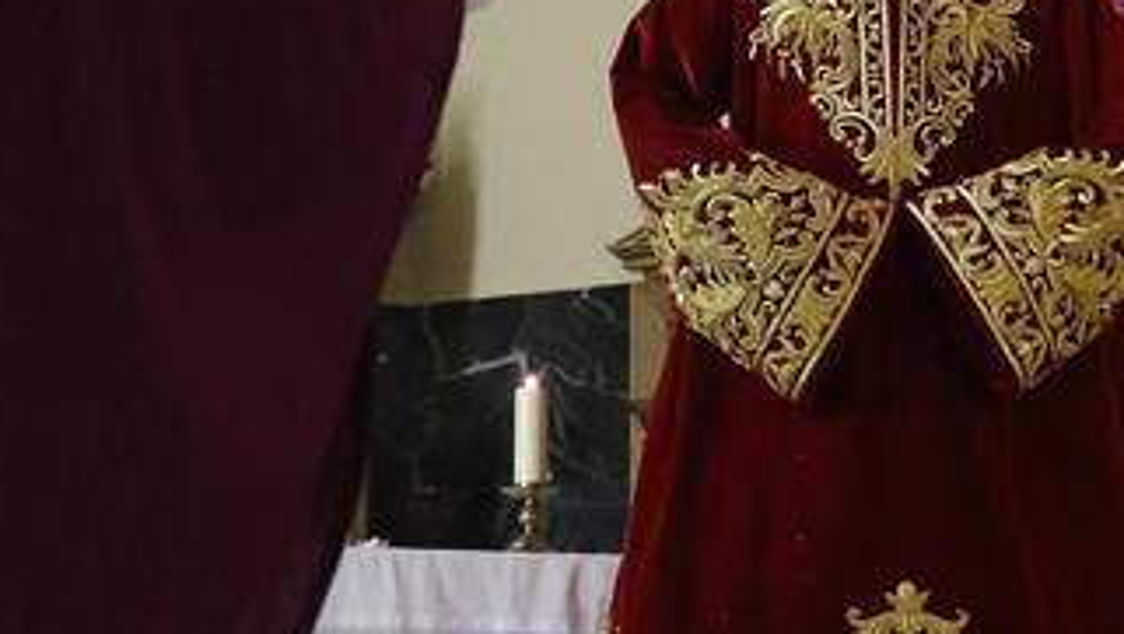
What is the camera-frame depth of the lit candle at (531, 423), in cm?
697.7
